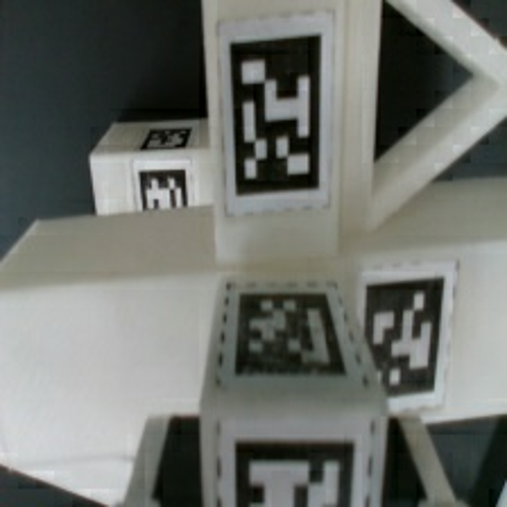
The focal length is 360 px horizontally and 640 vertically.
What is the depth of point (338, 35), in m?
0.082
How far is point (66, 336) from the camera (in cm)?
9.4
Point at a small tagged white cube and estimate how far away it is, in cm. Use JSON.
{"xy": [295, 408], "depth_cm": 5.7}
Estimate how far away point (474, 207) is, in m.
0.106
